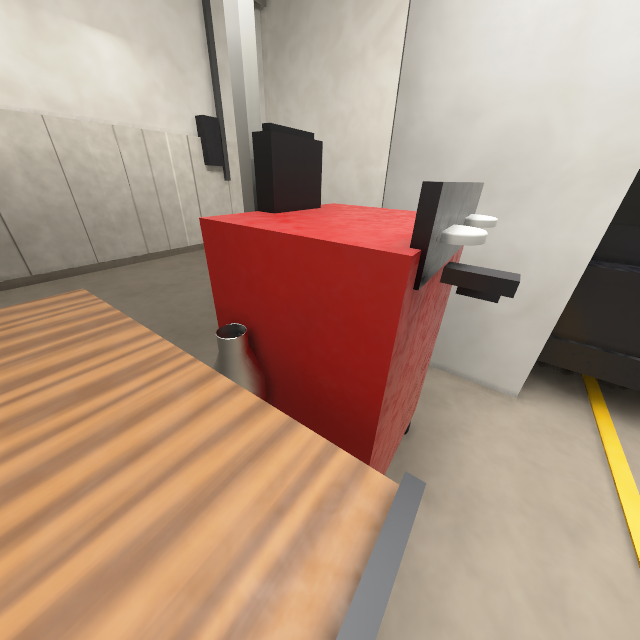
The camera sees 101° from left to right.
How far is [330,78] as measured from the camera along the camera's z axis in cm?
378.3

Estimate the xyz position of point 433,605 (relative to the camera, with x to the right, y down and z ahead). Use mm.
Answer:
(342, 860, 789)

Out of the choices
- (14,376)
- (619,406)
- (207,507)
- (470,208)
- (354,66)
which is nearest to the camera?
(207,507)

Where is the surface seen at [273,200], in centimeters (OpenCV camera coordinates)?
(-13.4, -34.4, 75.5)

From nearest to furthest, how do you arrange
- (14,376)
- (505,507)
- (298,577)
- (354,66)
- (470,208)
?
(298,577)
(14,376)
(470,208)
(505,507)
(354,66)

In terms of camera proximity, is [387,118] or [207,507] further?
[387,118]

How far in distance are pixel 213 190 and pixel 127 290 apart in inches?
89.60

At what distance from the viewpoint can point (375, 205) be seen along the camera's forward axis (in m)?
4.11

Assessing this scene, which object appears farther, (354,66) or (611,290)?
(354,66)

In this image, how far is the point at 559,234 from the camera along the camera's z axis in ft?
3.88

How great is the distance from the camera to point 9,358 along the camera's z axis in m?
0.42

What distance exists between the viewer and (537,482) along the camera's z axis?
3.688 feet

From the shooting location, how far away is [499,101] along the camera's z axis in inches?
44.56

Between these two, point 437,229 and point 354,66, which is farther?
point 354,66

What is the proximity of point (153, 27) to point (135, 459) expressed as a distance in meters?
4.82

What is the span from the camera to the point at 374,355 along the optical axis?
0.51 metres

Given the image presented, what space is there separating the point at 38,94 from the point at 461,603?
15.328 ft

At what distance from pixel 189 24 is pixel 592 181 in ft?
15.65

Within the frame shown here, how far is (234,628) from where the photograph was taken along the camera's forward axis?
7.03 inches

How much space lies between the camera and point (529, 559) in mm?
893

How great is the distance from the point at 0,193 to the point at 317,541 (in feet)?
13.12

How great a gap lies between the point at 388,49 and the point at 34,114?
393.4 cm

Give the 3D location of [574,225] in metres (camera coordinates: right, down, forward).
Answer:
(1.114, -0.413, 1.146)
